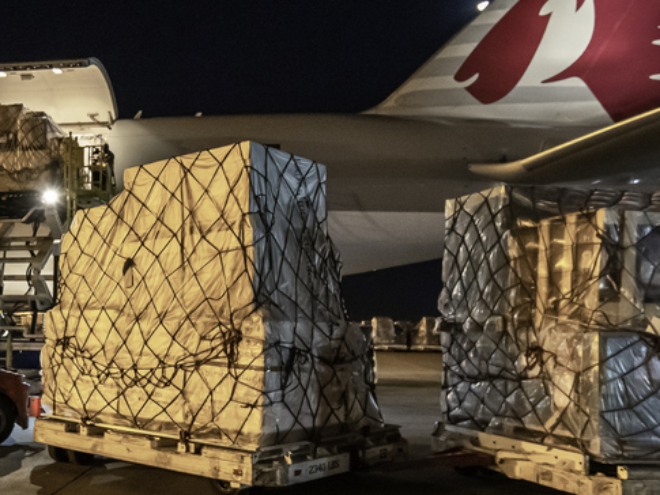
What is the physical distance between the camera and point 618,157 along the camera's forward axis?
10.6 meters

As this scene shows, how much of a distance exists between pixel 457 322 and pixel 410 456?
171cm

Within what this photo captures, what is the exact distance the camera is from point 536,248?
289 inches

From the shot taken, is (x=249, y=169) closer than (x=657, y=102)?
Yes

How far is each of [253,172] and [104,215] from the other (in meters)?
1.80

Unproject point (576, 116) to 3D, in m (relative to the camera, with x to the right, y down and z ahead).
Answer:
(4.13, -2.33, 14.95)

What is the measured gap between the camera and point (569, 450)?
6.24 m

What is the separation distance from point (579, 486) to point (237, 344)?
2623 mm

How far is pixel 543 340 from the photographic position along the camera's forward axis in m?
6.85

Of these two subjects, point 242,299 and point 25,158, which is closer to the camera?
point 242,299

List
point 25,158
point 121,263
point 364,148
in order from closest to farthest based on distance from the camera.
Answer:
point 121,263 < point 25,158 < point 364,148

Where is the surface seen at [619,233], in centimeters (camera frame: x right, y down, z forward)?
(220, -12, 682)

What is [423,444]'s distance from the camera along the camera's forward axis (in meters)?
9.41

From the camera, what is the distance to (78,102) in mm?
13925

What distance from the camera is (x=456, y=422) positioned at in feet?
24.7

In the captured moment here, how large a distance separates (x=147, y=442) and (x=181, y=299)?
4.07 feet

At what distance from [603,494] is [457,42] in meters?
10.9

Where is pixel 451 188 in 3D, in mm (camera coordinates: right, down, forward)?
(2005, -1061, 14535)

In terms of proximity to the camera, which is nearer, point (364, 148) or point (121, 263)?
point (121, 263)

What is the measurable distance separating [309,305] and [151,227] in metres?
1.59

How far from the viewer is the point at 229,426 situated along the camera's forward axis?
5922mm

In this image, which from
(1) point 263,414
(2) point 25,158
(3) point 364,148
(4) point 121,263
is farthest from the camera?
(3) point 364,148

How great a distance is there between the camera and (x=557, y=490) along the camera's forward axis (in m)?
6.61
